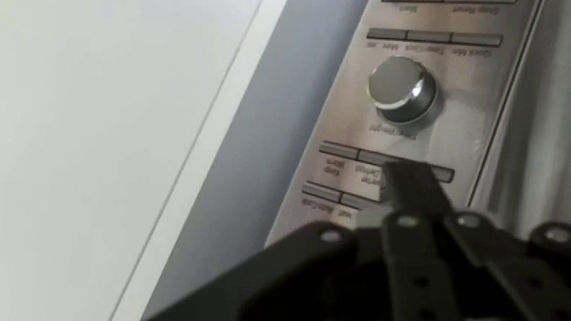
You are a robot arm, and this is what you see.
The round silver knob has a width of 0.031 m.
